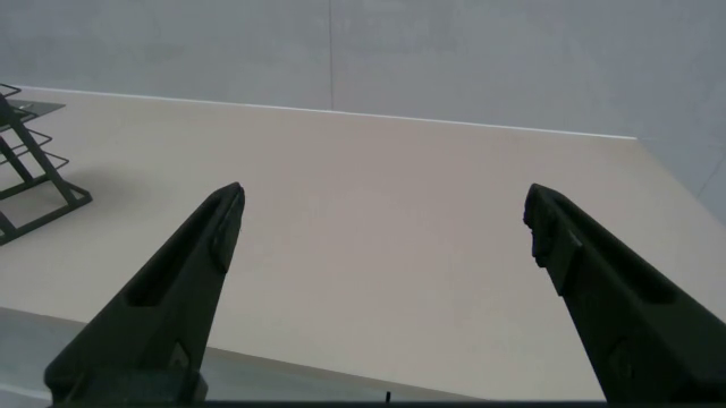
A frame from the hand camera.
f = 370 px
please estimate depth for pixel (353, 161)
Answer in centimetres. -> About 57.0 cm.
i need the depth for pixel (482, 107)
Answer in centimetres. -> About 75.6 cm.
Which is closest to the camera between pixel (273, 184) and pixel (303, 312)? -> Pixel (303, 312).
What is the true 3D distance from the rack seen at (27, 137) to pixel (273, 184) in centimetres? -> About 29.6 cm.
is pixel (652, 169) closer than 40 cm to the camera
Return a boolean. -> False
Is distance camera to the rack seen at (27, 137) smaller than 20 cm? Return a boolean. -> False
What is the depth value of pixel (525, 257) in centimetres? -> About 42.2 cm.
